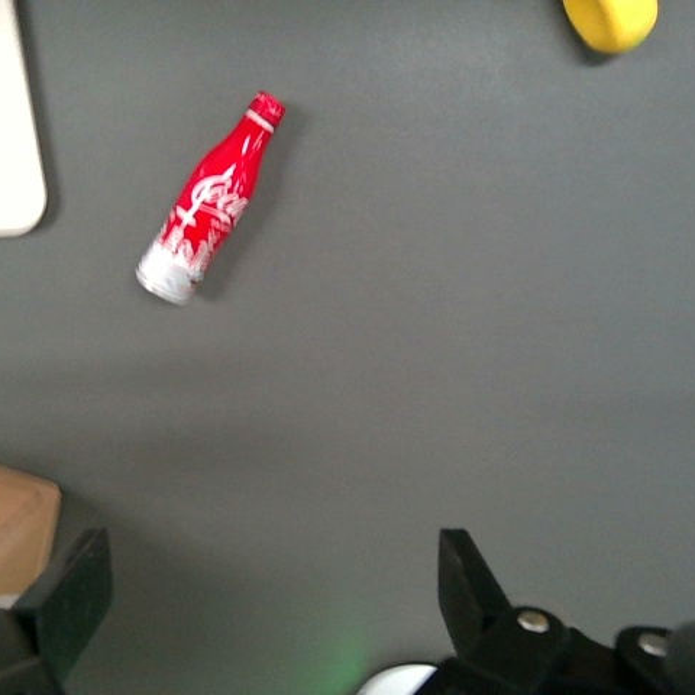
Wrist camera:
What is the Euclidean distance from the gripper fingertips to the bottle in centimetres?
34.5
